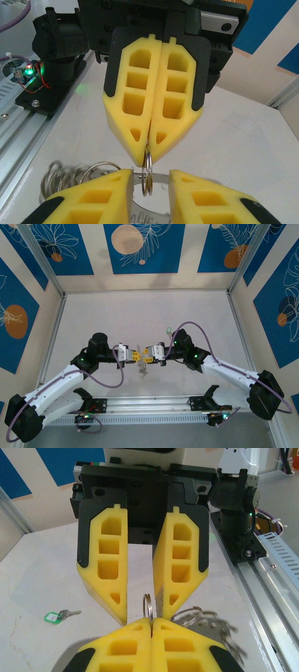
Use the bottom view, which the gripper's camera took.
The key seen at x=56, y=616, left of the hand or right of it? Left!
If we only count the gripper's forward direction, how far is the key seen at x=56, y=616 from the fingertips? 22.9cm more.
